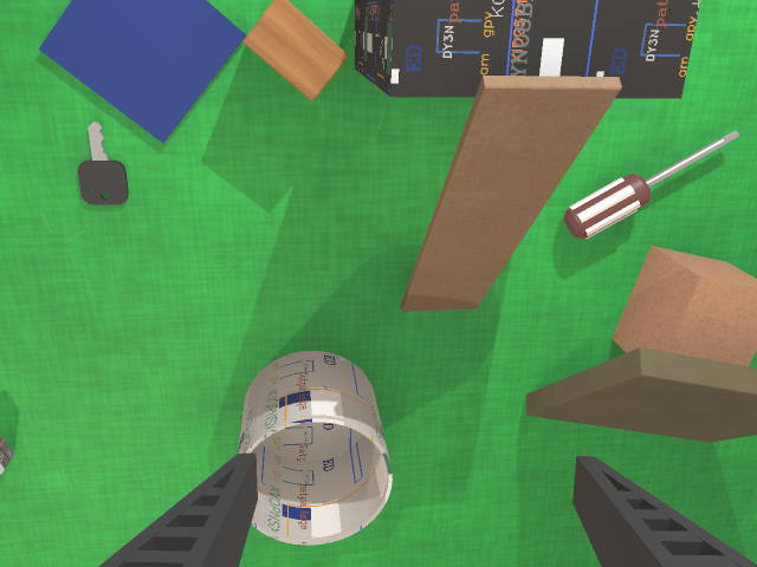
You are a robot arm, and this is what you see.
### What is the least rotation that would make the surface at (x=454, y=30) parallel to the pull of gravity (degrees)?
90

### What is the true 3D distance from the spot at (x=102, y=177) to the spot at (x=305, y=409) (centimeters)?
17.4

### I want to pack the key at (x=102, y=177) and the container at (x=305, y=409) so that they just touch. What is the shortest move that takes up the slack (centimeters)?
13.6

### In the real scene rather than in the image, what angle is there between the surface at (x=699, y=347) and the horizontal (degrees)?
0

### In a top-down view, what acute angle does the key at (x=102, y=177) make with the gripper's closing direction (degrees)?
88

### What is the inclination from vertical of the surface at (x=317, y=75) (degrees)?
90

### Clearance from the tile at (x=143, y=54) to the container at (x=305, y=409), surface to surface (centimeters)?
15.3

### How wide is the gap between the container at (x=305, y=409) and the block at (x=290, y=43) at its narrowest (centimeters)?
16.5

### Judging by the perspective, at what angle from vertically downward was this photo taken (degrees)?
24

